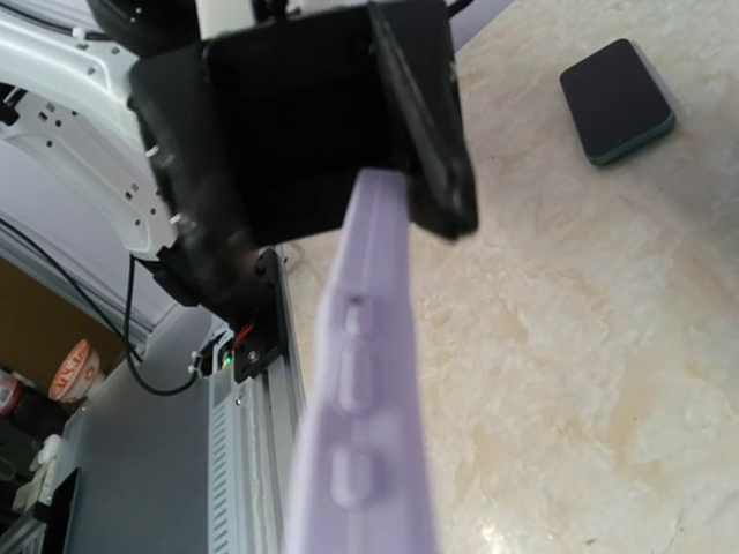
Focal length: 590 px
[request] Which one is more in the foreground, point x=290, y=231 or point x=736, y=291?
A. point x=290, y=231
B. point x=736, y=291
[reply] A. point x=290, y=231
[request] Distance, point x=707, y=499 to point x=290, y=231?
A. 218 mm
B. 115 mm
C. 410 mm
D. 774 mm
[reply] A. 218 mm
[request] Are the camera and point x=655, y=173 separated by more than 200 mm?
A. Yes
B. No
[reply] A. Yes
